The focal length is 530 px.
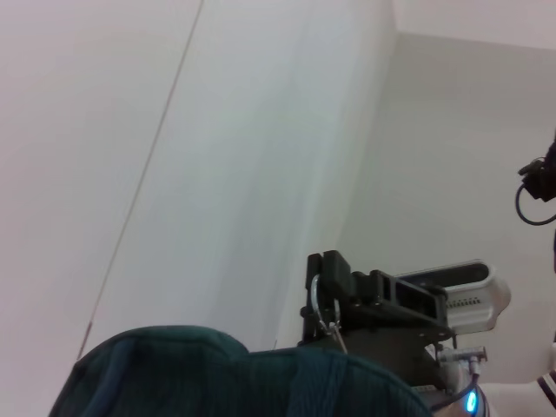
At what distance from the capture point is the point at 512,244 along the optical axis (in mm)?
1531

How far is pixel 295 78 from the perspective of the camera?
3.362 feet

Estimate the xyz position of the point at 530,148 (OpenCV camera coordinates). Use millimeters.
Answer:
(767, -186, 1590)

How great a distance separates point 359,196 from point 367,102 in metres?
0.285

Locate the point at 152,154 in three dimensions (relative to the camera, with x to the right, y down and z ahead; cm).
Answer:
(-14.7, -7.0, 65.1)

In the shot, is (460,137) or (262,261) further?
(460,137)

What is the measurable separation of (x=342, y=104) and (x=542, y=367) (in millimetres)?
892

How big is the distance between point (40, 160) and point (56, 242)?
0.089 metres

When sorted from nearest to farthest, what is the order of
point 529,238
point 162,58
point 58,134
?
1. point 58,134
2. point 162,58
3. point 529,238

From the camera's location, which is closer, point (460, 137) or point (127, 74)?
point (127, 74)

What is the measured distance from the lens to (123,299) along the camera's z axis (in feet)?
2.171

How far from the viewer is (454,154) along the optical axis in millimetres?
1625

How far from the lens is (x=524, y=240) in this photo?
1.528 m

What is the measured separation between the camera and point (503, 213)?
1557mm

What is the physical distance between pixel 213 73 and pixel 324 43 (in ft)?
1.514

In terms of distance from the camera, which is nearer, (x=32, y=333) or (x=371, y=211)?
(x=32, y=333)

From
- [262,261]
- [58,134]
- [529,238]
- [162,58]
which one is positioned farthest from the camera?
[529,238]

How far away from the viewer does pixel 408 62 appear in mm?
1730

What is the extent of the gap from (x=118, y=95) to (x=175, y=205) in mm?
189

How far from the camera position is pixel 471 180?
1.597 meters

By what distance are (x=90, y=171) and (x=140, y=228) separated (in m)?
0.121

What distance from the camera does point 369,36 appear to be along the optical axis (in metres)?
1.442

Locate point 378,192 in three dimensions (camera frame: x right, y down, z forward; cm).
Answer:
(32.7, -5.9, 163.5)
